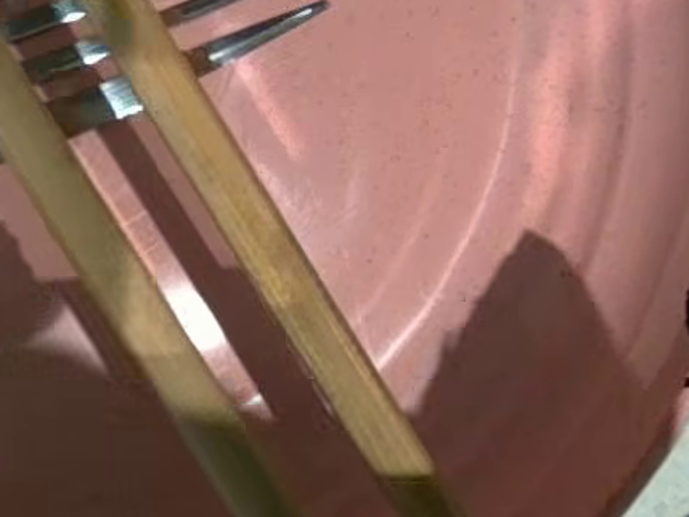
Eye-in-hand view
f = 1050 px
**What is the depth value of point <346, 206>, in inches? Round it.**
Point <346, 206> sits about 7 in away.

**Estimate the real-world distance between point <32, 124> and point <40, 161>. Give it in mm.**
My estimate is 5 mm.

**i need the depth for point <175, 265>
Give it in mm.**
Looks like 161 mm.

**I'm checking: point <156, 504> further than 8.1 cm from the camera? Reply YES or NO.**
YES

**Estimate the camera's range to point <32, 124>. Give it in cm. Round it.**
Looks like 12 cm.

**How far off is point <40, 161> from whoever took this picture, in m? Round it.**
Somewhere near 0.12 m.

